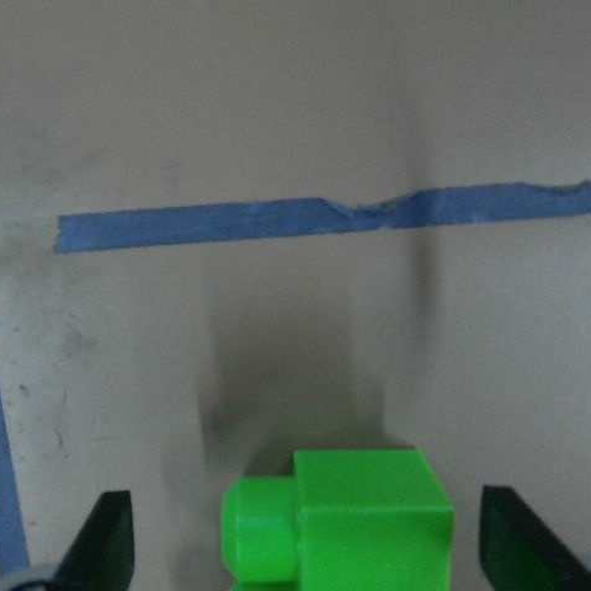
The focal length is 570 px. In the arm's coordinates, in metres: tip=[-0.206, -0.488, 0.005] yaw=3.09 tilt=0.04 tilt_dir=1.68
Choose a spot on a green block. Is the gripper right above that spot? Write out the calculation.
Green block: pixel (361, 520)
Spot straight below the gripper: (303, 501)
Gap right in the image ≈ 0.013 m
Gap up in the image ≈ 0.008 m, after correcting for the viewing angle (in raw pixels, the point is below the landing spot)
Image right, in the arm's axes = (cos(yaw), sin(yaw)) = (cos(3.09), sin(3.09)) = (-0.999, 0.052)
Image up, in the arm's axes = (-sin(yaw), cos(yaw)) = (-0.052, -0.999)
Move = gap right · image right + gap up · image up = 0.013 · (-0.999, 0.052) + 0.008 · (-0.052, -0.999) = (-0.013, -0.007) m
Goal = tip + move = (-0.206, -0.488) + (-0.013, -0.007) = (-0.219, -0.495) m
Length of the move = √((-0.013)² + (-0.007)²) = 0.015 m
Lined up (within 0.02 m)? 0.015 < 0.02, so yes
